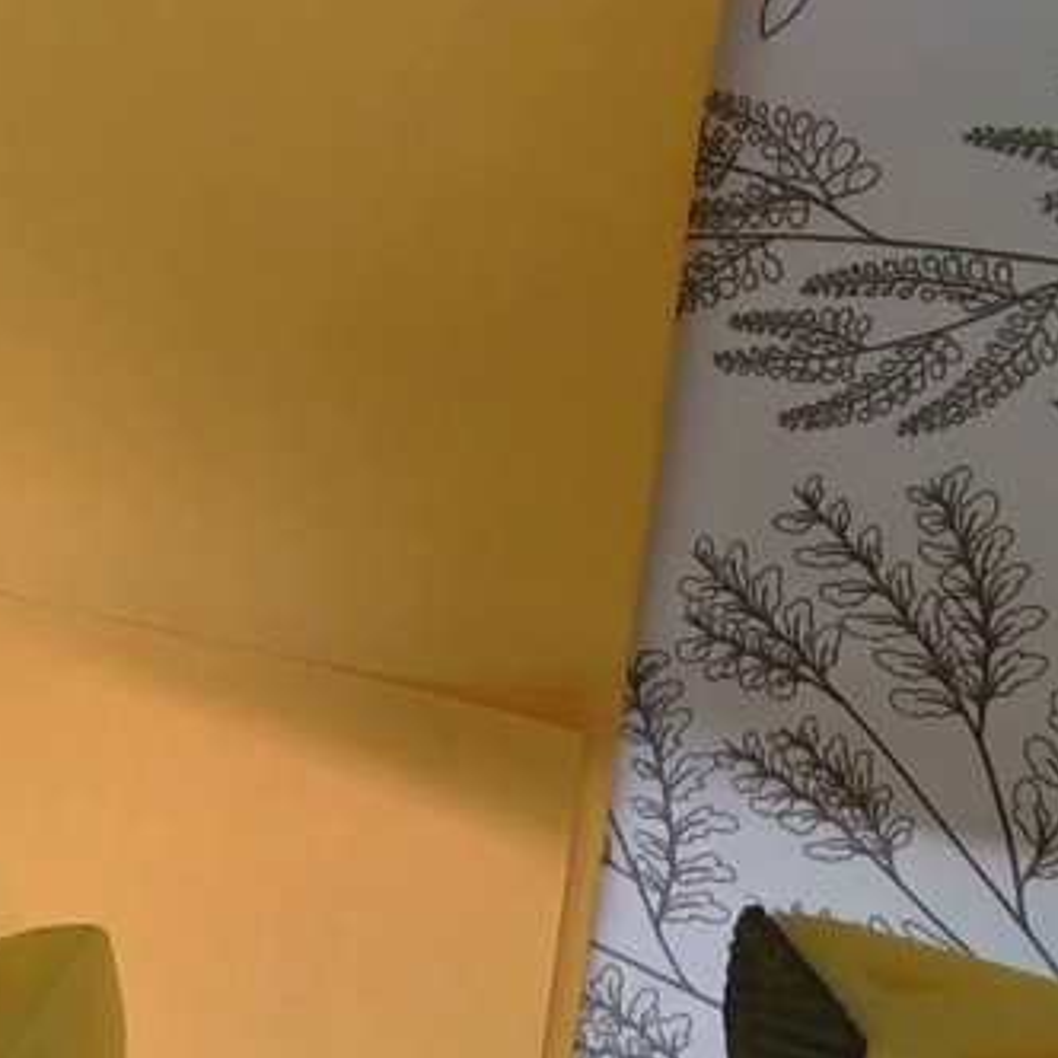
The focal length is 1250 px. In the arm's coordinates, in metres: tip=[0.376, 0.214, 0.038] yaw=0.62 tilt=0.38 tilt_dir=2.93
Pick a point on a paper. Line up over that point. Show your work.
Paper: pixel (320, 855)
Spot straight below the gripper: (499, 836)
Error right in the image ≈ -0.018 m
Error up in the image ≈ -0.004 m
Image right, in the arm's axes = (cos(yaw), sin(yaw)) = (cos(0.62), sin(0.62)) = (0.814, 0.581)
Image up, in the arm's axes = (-sin(yaw), cos(yaw)) = (-0.581, 0.814)
Move = error right × image right + error up × image up = -0.018 × (0.814, 0.581) + (-0.004) × (-0.581, 0.814) = (-0.012, -0.014) m
Goal = tip + move = (0.376, 0.214) + (-0.012, -0.014) = (0.364, 0.200) m
Distance to move = √((-0.012)² + (-0.014)²) = 0.018 m
Lined up already (within 0.02 m)? 0.018 < 0.02, so yes
